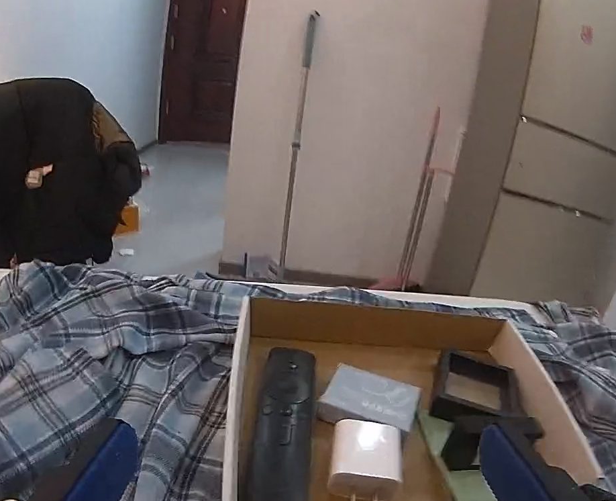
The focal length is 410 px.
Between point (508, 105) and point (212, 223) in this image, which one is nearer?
point (508, 105)

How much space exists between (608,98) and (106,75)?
3184 mm

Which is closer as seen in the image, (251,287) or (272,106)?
(251,287)

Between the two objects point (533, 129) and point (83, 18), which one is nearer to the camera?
point (533, 129)

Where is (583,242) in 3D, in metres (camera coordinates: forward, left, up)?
(1.288, -1.019, 0.063)

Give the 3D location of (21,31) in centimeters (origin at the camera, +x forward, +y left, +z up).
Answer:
(157.9, 150.2, 123.0)

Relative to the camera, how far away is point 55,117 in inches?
44.06

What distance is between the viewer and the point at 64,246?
1.265 metres

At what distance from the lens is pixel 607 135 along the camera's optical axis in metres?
1.110

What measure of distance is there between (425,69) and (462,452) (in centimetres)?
160.3

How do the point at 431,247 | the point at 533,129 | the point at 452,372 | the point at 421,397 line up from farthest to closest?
the point at 431,247
the point at 533,129
the point at 452,372
the point at 421,397

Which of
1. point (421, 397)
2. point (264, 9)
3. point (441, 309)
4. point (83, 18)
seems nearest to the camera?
point (421, 397)

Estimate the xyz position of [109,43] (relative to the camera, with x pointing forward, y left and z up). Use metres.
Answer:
(2.640, 1.511, 1.643)

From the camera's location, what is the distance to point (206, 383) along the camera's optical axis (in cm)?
28.4

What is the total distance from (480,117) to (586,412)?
4.616 feet

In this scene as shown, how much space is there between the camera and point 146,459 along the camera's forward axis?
0.645 ft

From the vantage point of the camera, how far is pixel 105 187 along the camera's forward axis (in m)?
1.282

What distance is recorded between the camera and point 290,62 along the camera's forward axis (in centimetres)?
152.1

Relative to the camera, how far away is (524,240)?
4.262 feet

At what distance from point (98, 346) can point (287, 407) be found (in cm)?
15.0

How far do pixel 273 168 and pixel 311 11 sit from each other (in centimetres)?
67.8

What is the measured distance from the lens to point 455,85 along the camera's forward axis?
5.044 ft

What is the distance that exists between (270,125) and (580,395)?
1.518 m
